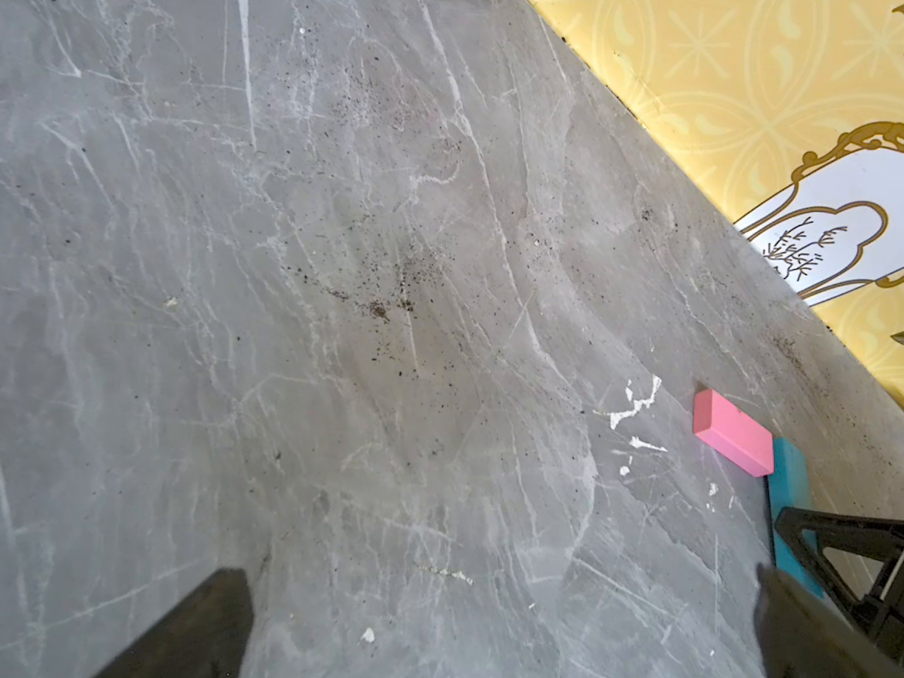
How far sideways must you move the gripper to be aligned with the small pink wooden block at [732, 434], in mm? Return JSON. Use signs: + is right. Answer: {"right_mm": 154}
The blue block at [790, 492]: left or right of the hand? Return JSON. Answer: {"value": "right"}
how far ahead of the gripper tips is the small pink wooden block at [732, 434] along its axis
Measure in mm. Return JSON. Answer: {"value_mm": 199}
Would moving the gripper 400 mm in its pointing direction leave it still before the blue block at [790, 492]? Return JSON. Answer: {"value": false}
